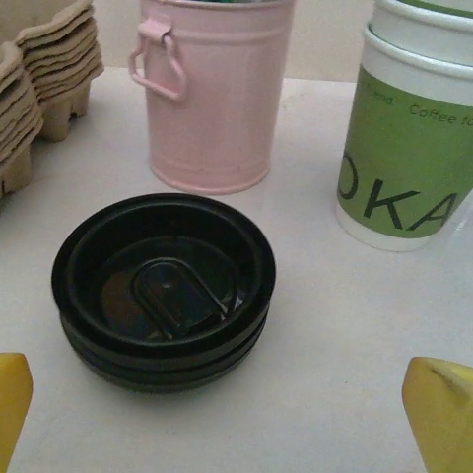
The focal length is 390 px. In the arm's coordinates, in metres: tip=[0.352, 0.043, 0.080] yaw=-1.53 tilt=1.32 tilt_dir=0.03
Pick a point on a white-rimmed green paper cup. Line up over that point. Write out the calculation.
White-rimmed green paper cup: pixel (433, 120)
Spot straight below the gripper: (208, 471)
Error right in the image ≈ 0.093 m
Error up in the image ≈ 0.112 m
Image right, in the arm's axes = (cos(yaw), sin(yaw)) = (cos(-1.53), sin(-1.53)) = (0.041, -0.999)
Image up, in the arm's axes = (-sin(yaw), cos(yaw)) = (0.999, 0.041)
Move = error right × image right + error up × image up = 0.093 × (0.041, -0.999) + 0.112 × (0.999, 0.041) = (0.116, -0.088) m
Target = tip + move = (0.352, 0.043) + (0.116, -0.088) = (0.468, -0.045) m
Length of the move = √(0.116² + (-0.088)²) = 0.146 m
Lined up to begin with (within 0.02 m)? 0.146 ≥ 0.02, so no
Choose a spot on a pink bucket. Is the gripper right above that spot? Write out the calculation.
Pink bucket: pixel (213, 56)
Spot straight below the gripper: (208, 471)
Error right in the image ≈ -0.004 m
Error up in the image ≈ 0.164 m
Image right, in the arm's axes = (cos(yaw), sin(yaw)) = (cos(-1.53), sin(-1.53)) = (0.041, -0.999)
Image up, in the arm's axes = (-sin(yaw), cos(yaw)) = (0.999, 0.041)
Move = error right × image right + error up × image up = -0.004 × (0.041, -0.999) + 0.164 × (0.999, 0.041) = (0.164, 0.011) m
Target = tip + move = (0.352, 0.043) + (0.164, 0.011) = (0.516, 0.054) m
Length of the move = √(0.164² + 0.011²) = 0.164 m
Lined up (within 0.02 m)? 0.164 ≥ 0.02, so no
